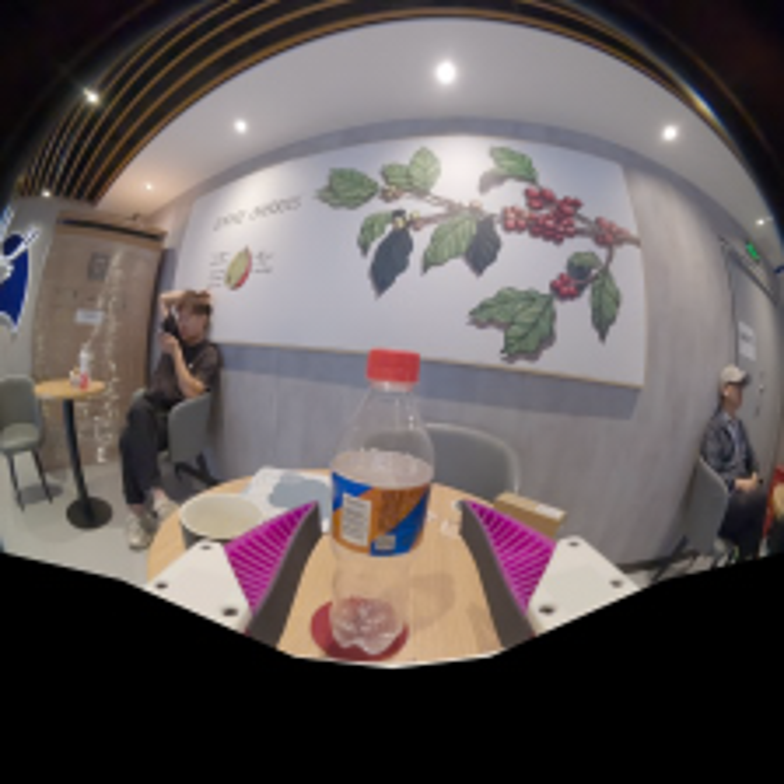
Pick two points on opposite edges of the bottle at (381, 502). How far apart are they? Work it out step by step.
Real size ≈ 5.1 cm
Edge pixels: (334, 502), (425, 502)
Size in the image = 425 - 334 = 91 px
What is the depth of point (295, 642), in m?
0.189
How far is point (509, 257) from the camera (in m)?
1.168
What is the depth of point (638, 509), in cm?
110.8
